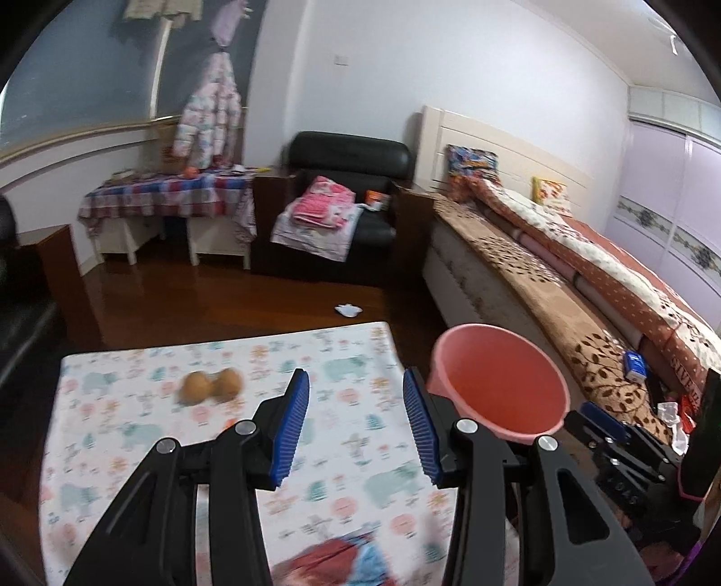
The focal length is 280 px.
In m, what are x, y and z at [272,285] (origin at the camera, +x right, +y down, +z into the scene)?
(-0.446, -0.109, 1.407)

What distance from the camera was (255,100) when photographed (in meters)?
1.40

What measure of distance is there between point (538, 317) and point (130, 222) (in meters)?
2.09

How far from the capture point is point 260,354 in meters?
0.35

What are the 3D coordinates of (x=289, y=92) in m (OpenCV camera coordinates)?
(-0.459, -1.424, 1.413)

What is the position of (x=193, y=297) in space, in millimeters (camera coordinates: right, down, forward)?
(-832, -44, 1230)

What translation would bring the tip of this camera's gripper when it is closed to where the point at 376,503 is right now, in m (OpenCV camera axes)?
(0.018, 0.154, 0.086)

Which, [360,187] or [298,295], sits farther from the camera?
[360,187]

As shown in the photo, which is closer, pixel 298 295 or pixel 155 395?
pixel 155 395

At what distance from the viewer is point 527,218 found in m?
0.98

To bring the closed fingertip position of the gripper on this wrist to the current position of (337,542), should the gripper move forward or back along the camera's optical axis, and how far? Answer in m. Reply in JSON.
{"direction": "forward", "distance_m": 0.026}

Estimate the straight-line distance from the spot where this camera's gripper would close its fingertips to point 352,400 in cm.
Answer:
20.7

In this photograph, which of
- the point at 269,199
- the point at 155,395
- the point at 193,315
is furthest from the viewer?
the point at 269,199

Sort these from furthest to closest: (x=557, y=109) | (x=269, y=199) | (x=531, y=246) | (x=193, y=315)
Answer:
(x=557, y=109), (x=269, y=199), (x=193, y=315), (x=531, y=246)

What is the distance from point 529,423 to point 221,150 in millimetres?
1904

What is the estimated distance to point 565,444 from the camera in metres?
0.42

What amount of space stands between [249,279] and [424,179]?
1.30m

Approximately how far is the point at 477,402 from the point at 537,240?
2.583 ft

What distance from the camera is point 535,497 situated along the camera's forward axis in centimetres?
4.9

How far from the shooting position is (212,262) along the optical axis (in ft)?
4.97

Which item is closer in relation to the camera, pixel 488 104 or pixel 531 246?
pixel 531 246

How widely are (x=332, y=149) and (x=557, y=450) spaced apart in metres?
1.84

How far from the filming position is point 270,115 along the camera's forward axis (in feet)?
4.86

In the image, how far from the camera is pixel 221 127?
1.28m

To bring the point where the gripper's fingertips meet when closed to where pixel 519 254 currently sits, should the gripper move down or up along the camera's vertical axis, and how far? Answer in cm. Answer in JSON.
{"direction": "up", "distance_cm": 22.4}

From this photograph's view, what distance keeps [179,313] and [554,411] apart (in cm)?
139.2

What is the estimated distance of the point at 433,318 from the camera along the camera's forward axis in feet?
4.40
